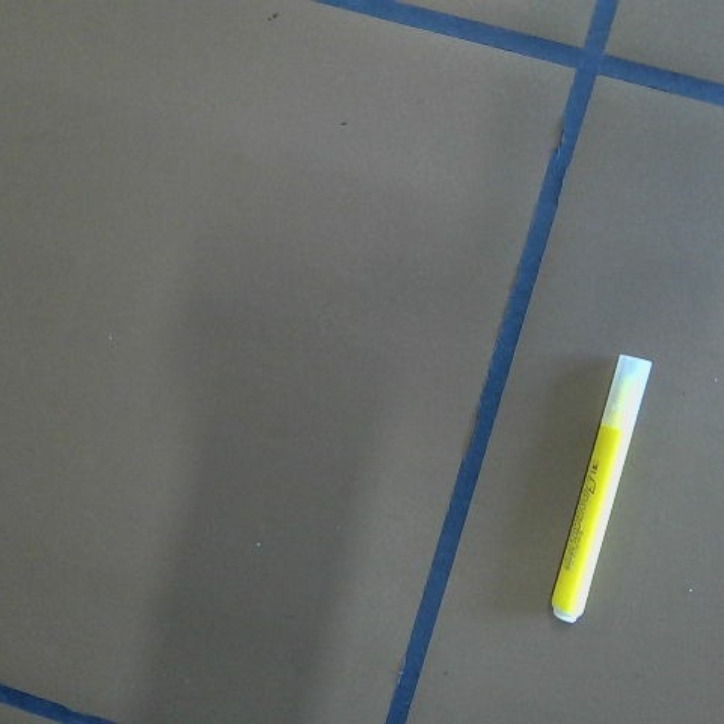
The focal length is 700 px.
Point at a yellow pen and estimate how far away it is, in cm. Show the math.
Pixel: (629, 380)
Endpoints: (563, 619), (635, 357)
Size in pixels = sqrt((635 - 563)**2 + (619 - 357)**2) = 272 px
Actual size ~ 13.1 cm
Distance = focal length * actual size / size in pixels = 700 * 13.1 / 272 = 33.7 cm
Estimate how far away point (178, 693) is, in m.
0.363
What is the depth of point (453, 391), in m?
0.350
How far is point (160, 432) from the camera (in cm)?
36.1
